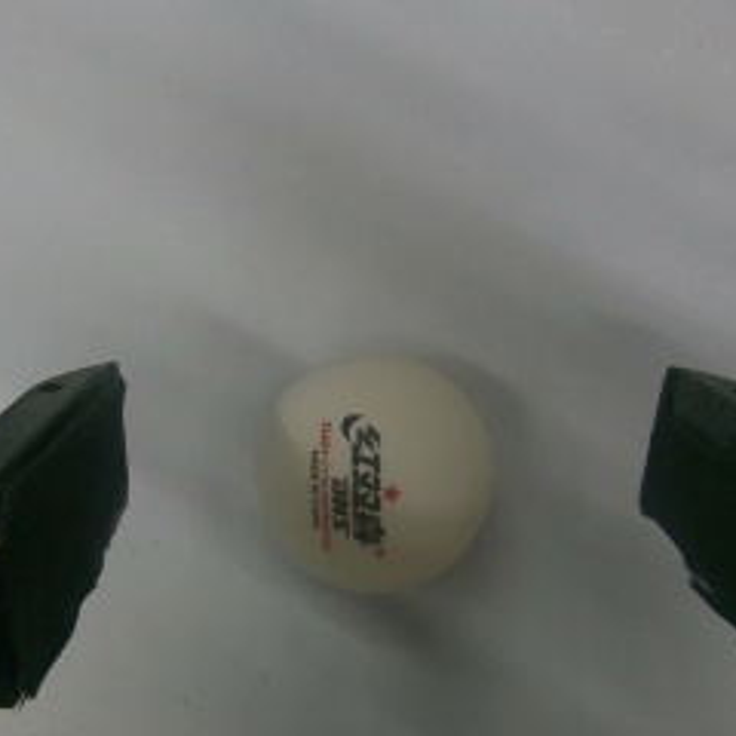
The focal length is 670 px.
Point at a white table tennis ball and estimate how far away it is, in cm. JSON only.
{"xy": [375, 464], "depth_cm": 9.6}
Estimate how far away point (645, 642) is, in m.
0.127
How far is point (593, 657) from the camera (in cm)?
12.7
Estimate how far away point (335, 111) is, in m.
0.149
